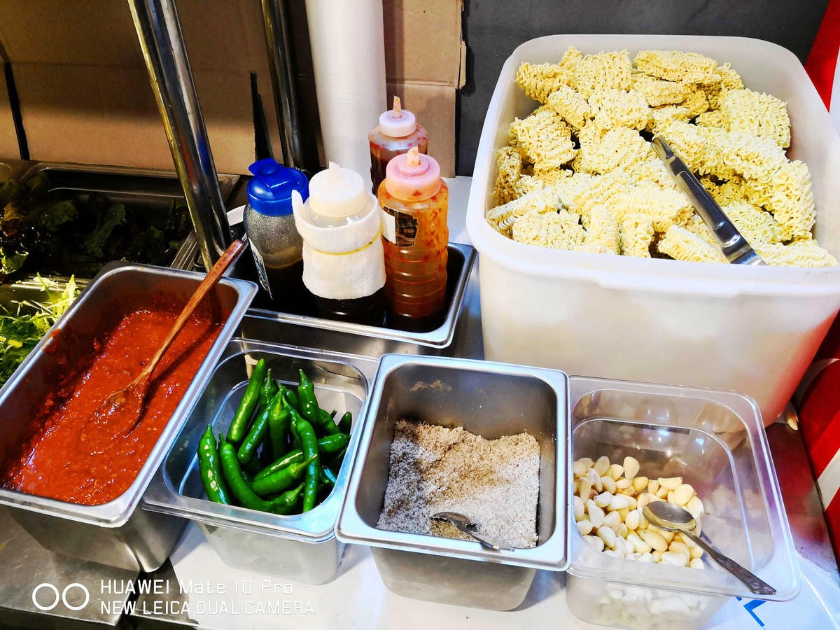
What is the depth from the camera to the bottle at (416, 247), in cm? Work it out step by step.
Opposite edges: (413, 147), (412, 320)
Actual size across the line of sight ≈ 18.6 cm
Size in pixels = √((413 - 412)² + (320 - 147)²) = 173 px
Focal length ≈ 660 px
Depth = focal length × actual size / size in pixels = 660 × 18.6 / 173 = 71.0 cm
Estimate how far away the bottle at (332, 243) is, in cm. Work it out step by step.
Opposite edges: (332, 163), (350, 321)
Actual size across the line of sight ≈ 17.5 cm
Size in pixels = √((350 - 332)² + (321 - 163)²) = 159 px
Depth = focal length × actual size / size in pixels = 660 × 17.5 / 159 = 72.6 cm
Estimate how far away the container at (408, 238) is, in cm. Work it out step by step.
Opposite edges: (413, 147), (412, 328)
Actual size across the line of sight ≈ 19.5 cm
Size in pixels = √((413 - 412)² + (328 - 147)²) = 181 px
Depth = focal length × actual size / size in pixels = 660 × 19.5 / 181 = 71.1 cm
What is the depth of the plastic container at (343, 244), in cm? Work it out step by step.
Opposite edges: (332, 163), (345, 320)
Actual size across the line of sight ≈ 17.4 cm
Size in pixels = √((345 - 332)² + (320 - 163)²) = 158 px
Depth = focal length × actual size / size in pixels = 660 × 17.4 / 158 = 72.7 cm
